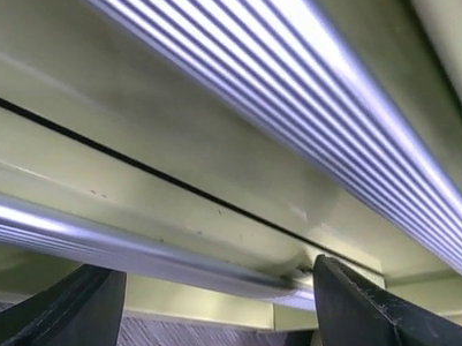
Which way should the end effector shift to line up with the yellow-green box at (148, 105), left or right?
Left
